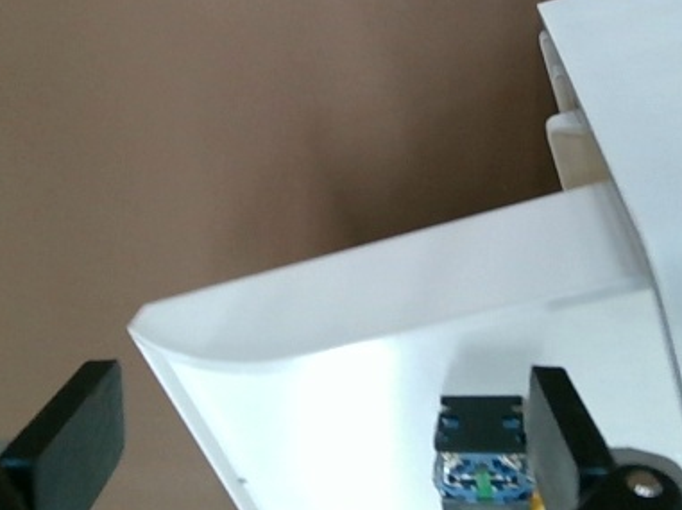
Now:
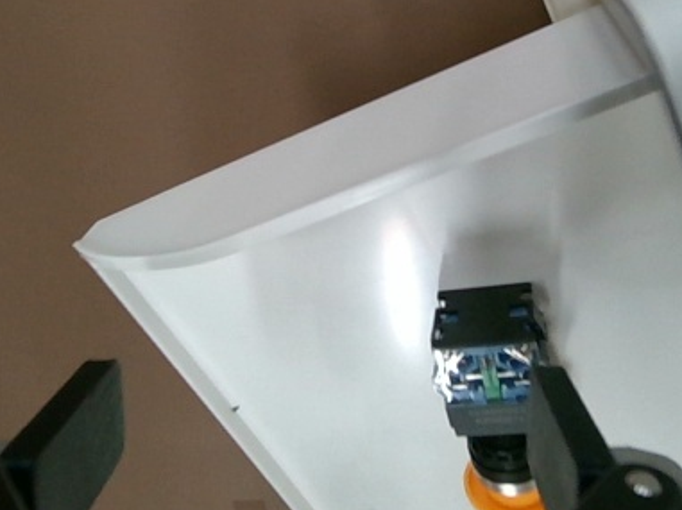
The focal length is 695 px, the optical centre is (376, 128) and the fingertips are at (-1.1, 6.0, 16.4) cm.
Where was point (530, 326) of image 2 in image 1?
[520, 437]
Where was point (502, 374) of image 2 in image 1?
[493, 477]
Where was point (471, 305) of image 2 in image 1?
[470, 412]
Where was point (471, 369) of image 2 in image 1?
[467, 471]
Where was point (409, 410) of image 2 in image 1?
[405, 507]
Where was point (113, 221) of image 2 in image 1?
[160, 310]
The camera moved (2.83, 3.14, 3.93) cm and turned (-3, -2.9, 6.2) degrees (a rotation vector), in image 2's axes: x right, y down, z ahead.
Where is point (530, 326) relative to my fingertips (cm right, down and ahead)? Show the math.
Same point in image 1: (520, 437)
Lens distortion: small
Corrected for the turn = (520, 437) rotated by (3, 2.9, -6.2) degrees = (584, 379)
Shift in x = 584 - 530 = 54 px
Pixels from centre = 584 - 376 = 208 px
Depth = (focal length * move right - pixels from centre * move ahead) / shift = (695 * 2.83 - 208 * 3.93) / 54 = (1966.85 - 817.44) / 54 = 1149.41 / 54 = 21.3 cm
Right of the camera = (x - centre x) * depth / focal length = (530 - 376) * 21.3 / 695 = 4.7 cm
Down from the camera = (y - centre y) * depth / focal length = (326 - 128) * 21.3 / 695 = 6.1 cm
From the fingertips = (right, down, depth) - fingertips = (4.7, 6.1, 21.3) - (-1.1, 6.0, 16.4) = (5.8, 0.1, 4.9) cm
Between the fingers? no
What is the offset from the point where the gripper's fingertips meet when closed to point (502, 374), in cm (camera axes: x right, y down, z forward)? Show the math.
Same point in image 1: (493, 477)
Lens distortion: small
Corrected for the turn = (493, 477) rotated by (3, 2.9, -6.2) degrees = (561, 420)
Shift in x = 561 - 502 = 59 px
Pixels from centre = 561 - 376 = 185 px
Depth = (focal length * move right - pixels from centre * move ahead) / shift = (695 * 2.83 - 185 * 3.93) / 59 = (1966.85 - 727.05) / 59 = 1239.8 / 59 = 21.0 cm
Right of the camera = (x - centre x) * depth / focal length = (502 - 376) * 21.0 / 695 = 3.8 cm
Down from the camera = (y - centre y) * depth / focal length = (374 - 128) * 21.0 / 695 = 7.4 cm
From the fingertips = (right, down, depth) - fingertips = (3.8, 7.4, 21.0) - (-1.1, 6.0, 16.4) = (4.9, 1.4, 4.6) cm
Between the fingers? no
